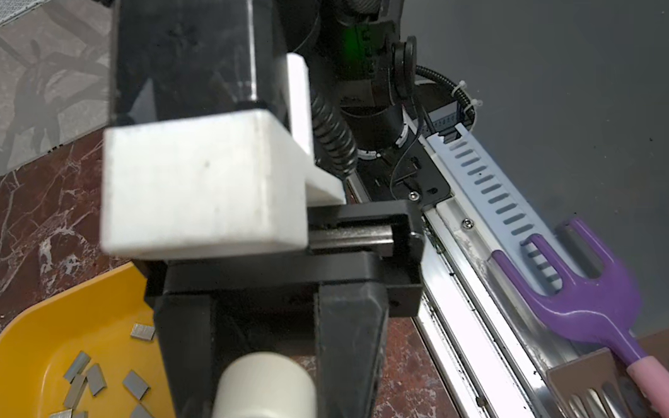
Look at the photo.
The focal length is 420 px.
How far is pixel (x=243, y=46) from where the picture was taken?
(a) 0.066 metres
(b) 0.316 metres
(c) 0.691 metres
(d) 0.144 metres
a

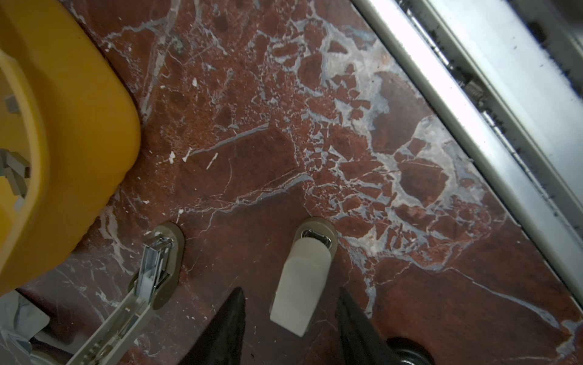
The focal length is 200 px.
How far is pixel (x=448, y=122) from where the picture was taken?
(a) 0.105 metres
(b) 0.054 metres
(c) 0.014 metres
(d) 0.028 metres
a

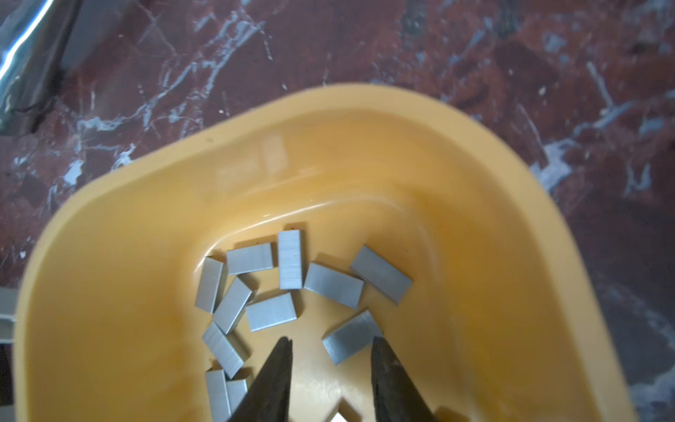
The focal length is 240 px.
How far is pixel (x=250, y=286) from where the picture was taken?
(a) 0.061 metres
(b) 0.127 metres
b

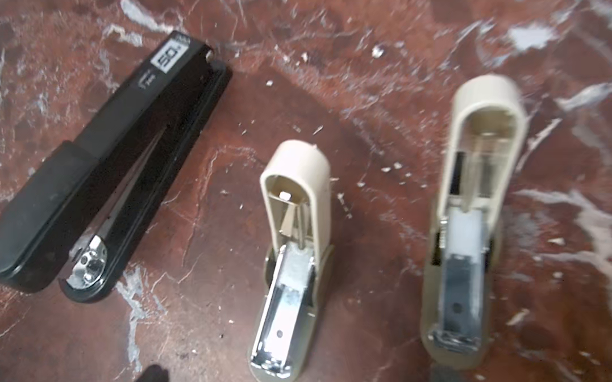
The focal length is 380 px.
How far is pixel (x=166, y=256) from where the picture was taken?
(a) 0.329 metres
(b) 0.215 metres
b

